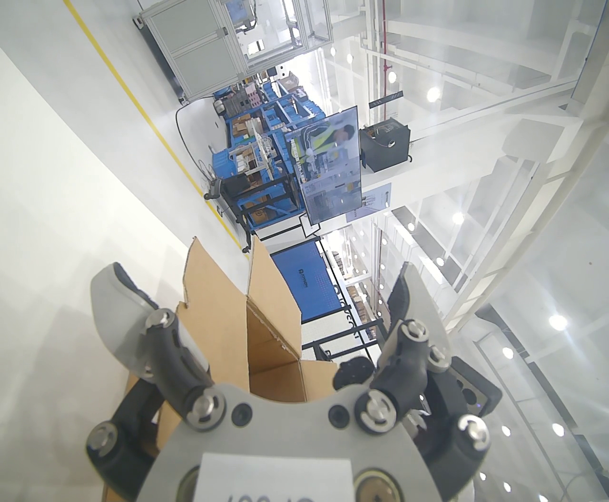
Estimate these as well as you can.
Please verify whether the lens is less than 0.4 meters from the box at [224, 304].
Yep.
Distance, the spot at [426, 180] to the box at [224, 304]? Measure in meters. No need to be exact. Digits only.
4.4
how far away is the spot at [211, 322] from the camera in this shot
Measure in meters. No need to be exact. Digits only.
0.2
How far is the spot at [491, 140] away from the spot at [493, 224]? Measure in meters. No need to be exact. Digits only.
1.6
Could you figure out which of the spot at [491, 140] and the spot at [345, 151] is farther away?
spot at [491, 140]
how far is it the spot at [357, 169] to the spot at [226, 164]
Measure in meters. No need to be exact. Digits only.
1.8
